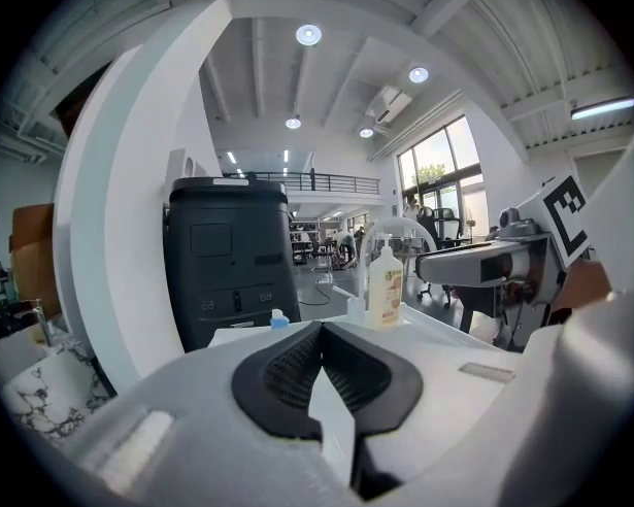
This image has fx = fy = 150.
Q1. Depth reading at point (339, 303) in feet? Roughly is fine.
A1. I'd say 6 ft.

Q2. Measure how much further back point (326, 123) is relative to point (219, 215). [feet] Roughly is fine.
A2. by 14 ft

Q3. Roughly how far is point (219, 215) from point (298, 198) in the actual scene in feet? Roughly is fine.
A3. Around 18 ft.

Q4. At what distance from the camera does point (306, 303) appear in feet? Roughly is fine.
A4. I'd say 7 ft.

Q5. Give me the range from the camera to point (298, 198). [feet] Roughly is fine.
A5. That's 19 ft.

